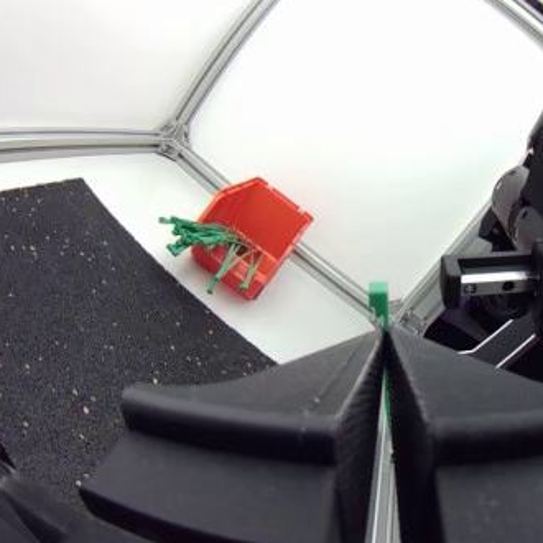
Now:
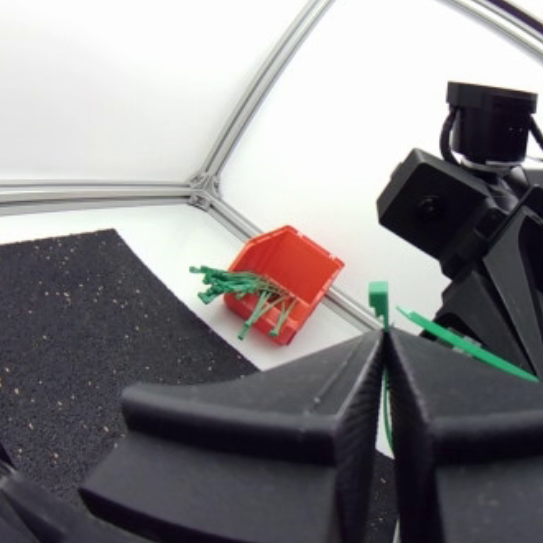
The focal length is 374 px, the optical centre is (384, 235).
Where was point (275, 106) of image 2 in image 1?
[251, 55]
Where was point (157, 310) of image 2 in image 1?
[124, 262]
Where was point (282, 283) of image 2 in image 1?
[249, 237]
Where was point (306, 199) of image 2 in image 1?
[277, 152]
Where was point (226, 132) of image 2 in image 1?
[199, 80]
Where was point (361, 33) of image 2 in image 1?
out of view
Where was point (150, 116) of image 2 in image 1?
[124, 61]
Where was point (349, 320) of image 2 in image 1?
[315, 275]
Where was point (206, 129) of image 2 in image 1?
[179, 76]
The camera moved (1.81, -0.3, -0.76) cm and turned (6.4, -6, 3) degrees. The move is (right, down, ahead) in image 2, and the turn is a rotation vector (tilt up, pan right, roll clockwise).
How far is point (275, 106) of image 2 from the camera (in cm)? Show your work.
In image 1: (251, 55)
Lens distortion: too large to triangulate
Estimated depth ≈ 83.8 cm
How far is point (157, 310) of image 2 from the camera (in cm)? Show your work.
In image 1: (124, 262)
Lens distortion: too large to triangulate
Estimated depth ≈ 43.2 cm
